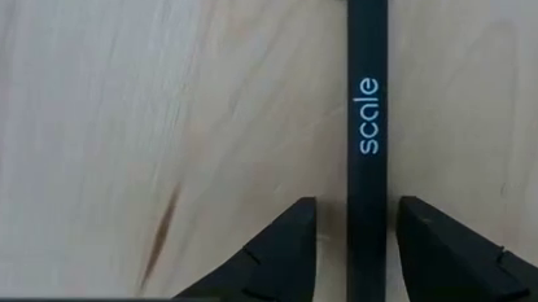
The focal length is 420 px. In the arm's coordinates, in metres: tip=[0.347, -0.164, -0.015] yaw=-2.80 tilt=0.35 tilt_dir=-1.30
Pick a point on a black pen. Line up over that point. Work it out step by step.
Black pen: pixel (367, 108)
Going straight down, the gripper lands at: (356, 224)
Error right in the image: about 0.001 m
Error up in the image: about 0.028 m
Image right, in the arm's axes = (cos(yaw), sin(yaw)) = (cos(-2.80), sin(-2.80)) = (-0.942, -0.335)
Image up, in the arm's axes = (-sin(yaw), cos(yaw)) = (0.335, -0.942)
Move = error right * image right + error up * image up = 0.001 * (-0.942, -0.335) + 0.028 * (0.335, -0.942) = (0.008, -0.027) m
Goal = tip + move = (0.347, -0.164) + (0.008, -0.027) = (0.355, -0.191) m
Distance to move = sqrt(0.008^2 + (-0.027)^2) = 0.028 m
Lined up already (within 0.02 m)? 0.028 >= 0.02, so no
